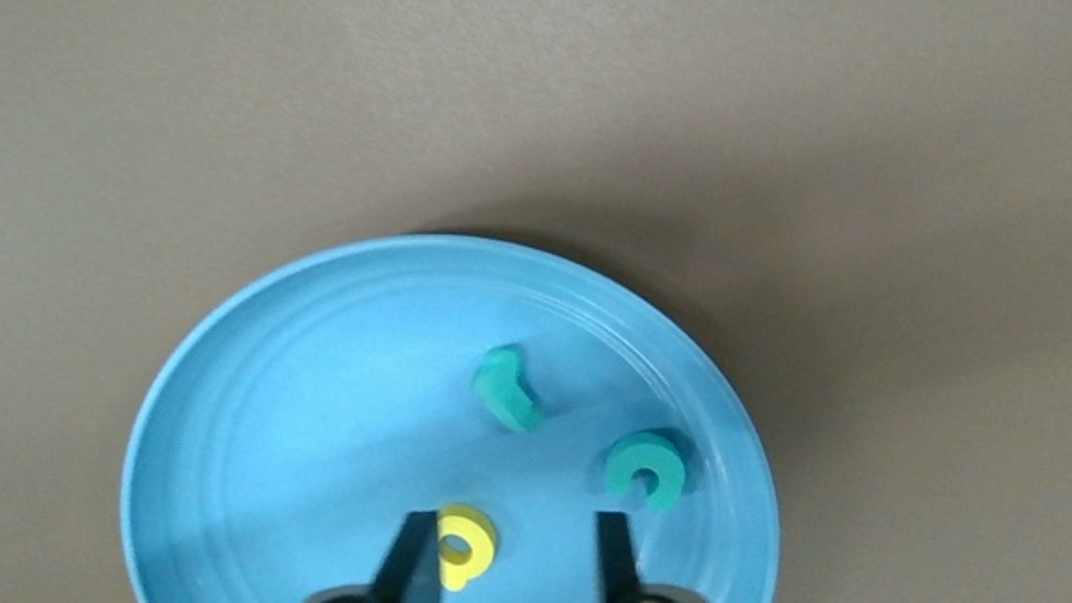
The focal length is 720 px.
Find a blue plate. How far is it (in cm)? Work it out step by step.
Pixel: (313, 415)
Endpoints: (125, 477), (769, 477)
Apparent size = 769 - 125 = 644 px
Physical size ~ 18.9 cm
Distance = focal length * physical size / apparent size = 720 * 18.9 / 644 = 21.1 cm
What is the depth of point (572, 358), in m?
0.219
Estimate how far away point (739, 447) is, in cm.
21.1
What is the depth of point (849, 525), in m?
0.239
